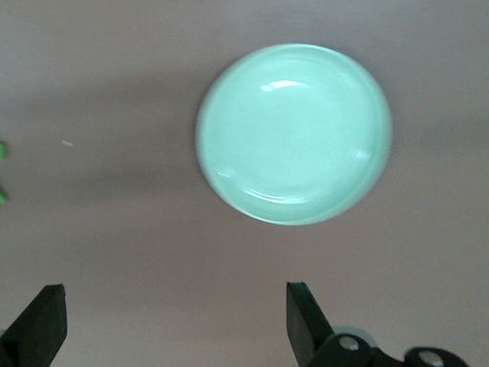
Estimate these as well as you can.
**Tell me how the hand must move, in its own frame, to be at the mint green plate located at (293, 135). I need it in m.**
0.117 m to the right; 0.050 m up; 0.261 m forward

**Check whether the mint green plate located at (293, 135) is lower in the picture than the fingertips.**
no

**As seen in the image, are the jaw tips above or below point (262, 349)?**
above

